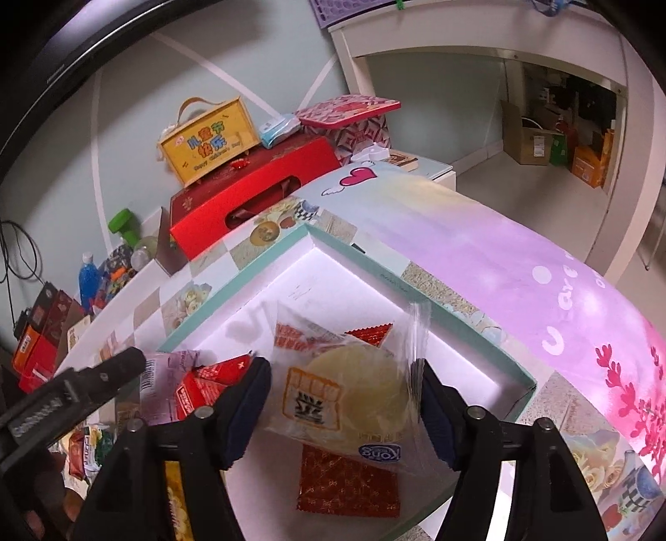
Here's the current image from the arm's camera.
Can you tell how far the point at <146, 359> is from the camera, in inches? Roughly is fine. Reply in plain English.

Relative to the camera, the point at <146, 359> sits at a depth of 7 inches.

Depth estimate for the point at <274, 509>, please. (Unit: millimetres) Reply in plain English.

The camera sees the point at <274, 509> at a depth of 118 millimetres.

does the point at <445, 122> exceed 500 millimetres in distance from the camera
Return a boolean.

True

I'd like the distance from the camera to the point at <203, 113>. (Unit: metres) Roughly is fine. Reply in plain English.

The distance between the lens and the point at <203, 113> is 0.37 metres.

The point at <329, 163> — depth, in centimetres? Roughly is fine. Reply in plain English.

In this image, the depth of the point at <329, 163> is roughly 44 centimetres.

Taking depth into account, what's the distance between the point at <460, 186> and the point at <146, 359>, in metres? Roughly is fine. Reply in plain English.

In the real scene, the point at <460, 186> and the point at <146, 359> are separated by 1.22 metres, point to point.

